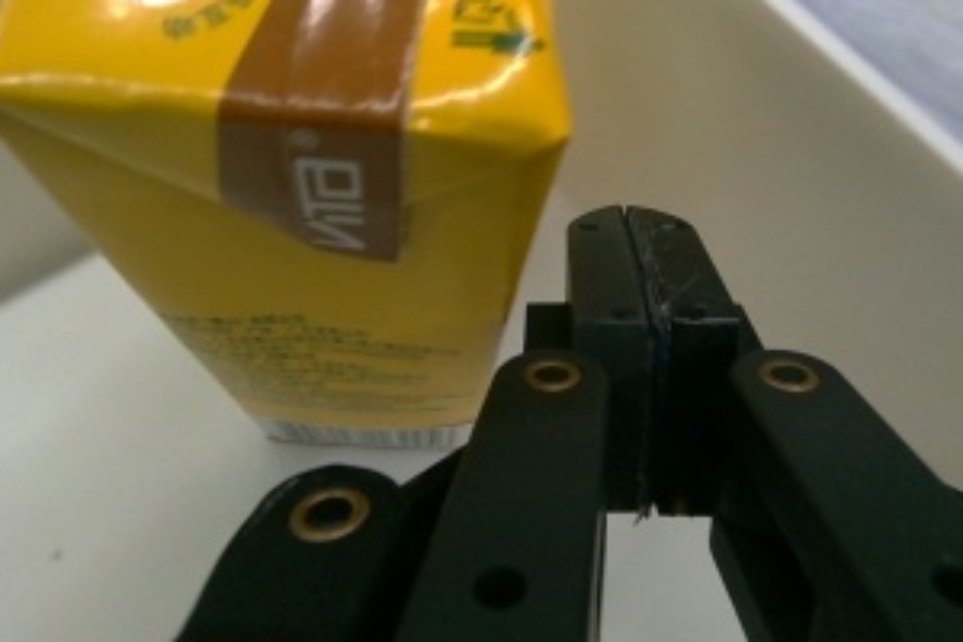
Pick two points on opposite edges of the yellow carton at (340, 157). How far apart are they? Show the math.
Real size ≈ 4.0 cm
Endpoints: (20, 157), (560, 157)
Apparent size = 560 - 20 = 540 px
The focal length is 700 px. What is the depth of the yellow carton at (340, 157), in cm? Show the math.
Distance from the camera = focal length × real size / apparent size = 700 × 4.0 / 540 = 5.2 cm
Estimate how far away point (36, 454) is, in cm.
13.3
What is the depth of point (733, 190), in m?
0.129
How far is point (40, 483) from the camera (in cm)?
13.1
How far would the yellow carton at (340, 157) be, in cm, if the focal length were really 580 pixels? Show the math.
Distance from the camera = focal length × real size / apparent size = 580 × 4.0 / 540 = 4.3 cm
